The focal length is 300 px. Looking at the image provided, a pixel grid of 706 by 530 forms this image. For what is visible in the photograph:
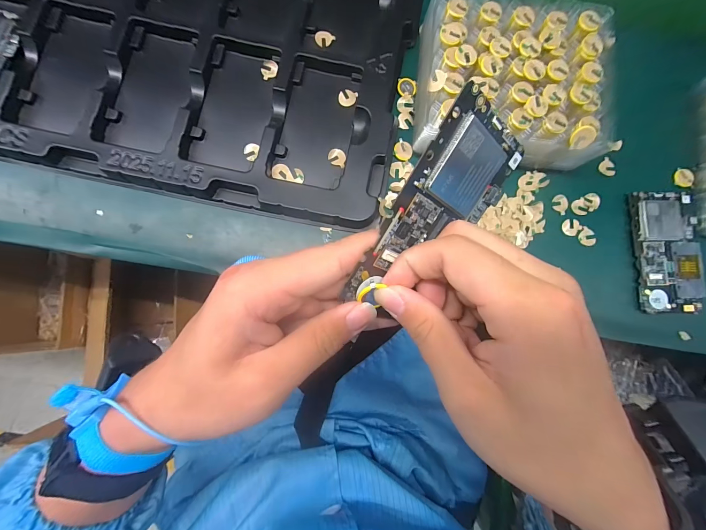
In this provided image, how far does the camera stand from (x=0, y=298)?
816 millimetres

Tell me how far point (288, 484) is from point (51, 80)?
458mm

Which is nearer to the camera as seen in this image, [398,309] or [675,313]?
[398,309]

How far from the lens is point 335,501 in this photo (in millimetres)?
273

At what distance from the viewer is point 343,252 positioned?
15.1 cm

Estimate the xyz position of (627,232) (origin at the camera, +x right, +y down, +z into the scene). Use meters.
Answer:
(0.289, -0.034, 0.319)

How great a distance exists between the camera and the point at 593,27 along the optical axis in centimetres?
28.3

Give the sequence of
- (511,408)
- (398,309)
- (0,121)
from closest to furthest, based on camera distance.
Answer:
(511,408), (398,309), (0,121)

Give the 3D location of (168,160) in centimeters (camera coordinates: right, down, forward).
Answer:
(-17.4, -9.8, 28.6)

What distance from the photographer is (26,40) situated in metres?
0.301

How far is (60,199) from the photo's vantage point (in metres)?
0.295

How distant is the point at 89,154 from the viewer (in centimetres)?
28.1

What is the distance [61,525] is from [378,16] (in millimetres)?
487

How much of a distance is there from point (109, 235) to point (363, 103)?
281 mm

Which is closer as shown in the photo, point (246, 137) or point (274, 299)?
point (274, 299)

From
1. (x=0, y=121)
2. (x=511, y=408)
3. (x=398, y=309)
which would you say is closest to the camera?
(x=511, y=408)

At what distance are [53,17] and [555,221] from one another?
0.554m

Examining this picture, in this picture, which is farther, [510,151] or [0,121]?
[0,121]

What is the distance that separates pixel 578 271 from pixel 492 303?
0.264 meters

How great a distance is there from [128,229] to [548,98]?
16.11 inches

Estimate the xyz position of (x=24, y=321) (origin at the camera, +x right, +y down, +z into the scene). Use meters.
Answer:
(-0.950, 0.163, 0.878)

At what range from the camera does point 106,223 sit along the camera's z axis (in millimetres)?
296

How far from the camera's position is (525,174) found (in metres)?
0.319
